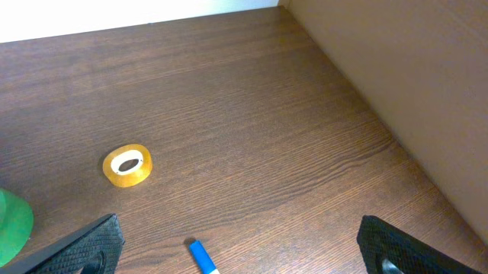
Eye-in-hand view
1. Suppose the picture is reflected across a vertical line. Would the green roll @ (16, 211) then sit to the right or left of the small yellow tape roll @ (126, 178)?
right
2. Sorting the small yellow tape roll @ (126, 178) and the green roll @ (16, 211) by pixel x in descending order, which comes first, the green roll @ (16, 211) or the small yellow tape roll @ (126, 178)?
the small yellow tape roll
